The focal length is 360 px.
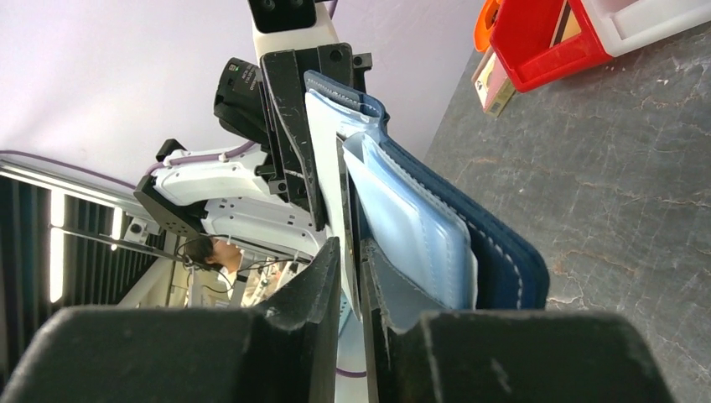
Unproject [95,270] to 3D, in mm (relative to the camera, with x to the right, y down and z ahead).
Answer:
(-2615, 687, 3632)

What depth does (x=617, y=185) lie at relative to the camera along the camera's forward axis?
10.28 inches

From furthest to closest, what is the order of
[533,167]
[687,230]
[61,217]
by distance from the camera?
[61,217]
[533,167]
[687,230]

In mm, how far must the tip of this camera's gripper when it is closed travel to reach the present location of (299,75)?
128

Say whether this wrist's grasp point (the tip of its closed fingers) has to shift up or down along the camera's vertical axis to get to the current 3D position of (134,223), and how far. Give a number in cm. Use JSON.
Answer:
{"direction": "down", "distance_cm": 3.4}

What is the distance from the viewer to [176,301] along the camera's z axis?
4.957 meters

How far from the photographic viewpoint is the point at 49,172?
0.831 m

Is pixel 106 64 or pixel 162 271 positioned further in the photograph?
pixel 162 271

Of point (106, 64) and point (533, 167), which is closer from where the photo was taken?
point (533, 167)

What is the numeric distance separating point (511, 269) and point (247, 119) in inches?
11.25

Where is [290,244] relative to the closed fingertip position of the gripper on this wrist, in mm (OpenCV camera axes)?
(-93, 46, 394)

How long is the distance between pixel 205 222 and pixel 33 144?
606mm

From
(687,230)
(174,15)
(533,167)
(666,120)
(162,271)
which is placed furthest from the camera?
(162,271)

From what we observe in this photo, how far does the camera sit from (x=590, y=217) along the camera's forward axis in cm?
27.6

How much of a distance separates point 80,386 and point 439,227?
82 millimetres

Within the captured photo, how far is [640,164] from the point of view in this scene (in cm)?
24.7

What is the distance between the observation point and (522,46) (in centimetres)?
37.4

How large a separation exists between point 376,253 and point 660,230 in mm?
207

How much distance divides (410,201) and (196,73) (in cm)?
77.3

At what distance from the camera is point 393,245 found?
0.125m

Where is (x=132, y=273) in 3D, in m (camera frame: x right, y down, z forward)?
(-2.732, 0.872, 4.451)

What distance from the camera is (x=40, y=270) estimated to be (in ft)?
8.367

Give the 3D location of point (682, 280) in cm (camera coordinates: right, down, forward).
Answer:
(18.3, 4.3, 20.0)

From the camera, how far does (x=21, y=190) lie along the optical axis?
2.317m

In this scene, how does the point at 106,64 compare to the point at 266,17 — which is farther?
the point at 106,64

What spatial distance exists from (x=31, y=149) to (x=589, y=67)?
1067 mm

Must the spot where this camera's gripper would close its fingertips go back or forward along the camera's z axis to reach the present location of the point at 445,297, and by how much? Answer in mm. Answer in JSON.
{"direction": "back", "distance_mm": 49}
